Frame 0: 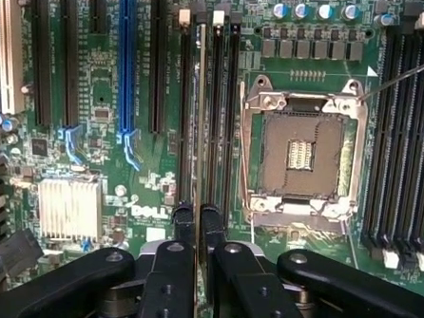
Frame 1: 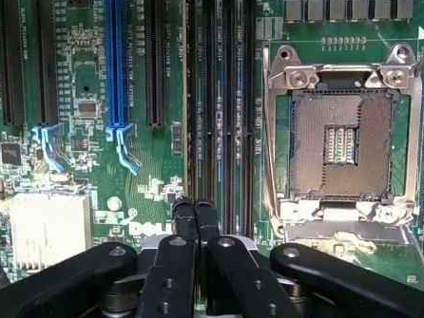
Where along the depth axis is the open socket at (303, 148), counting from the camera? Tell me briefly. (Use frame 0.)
It's 24.3 centimetres away.
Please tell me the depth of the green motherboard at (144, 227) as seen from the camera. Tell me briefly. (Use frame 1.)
21.3 centimetres, roughly.
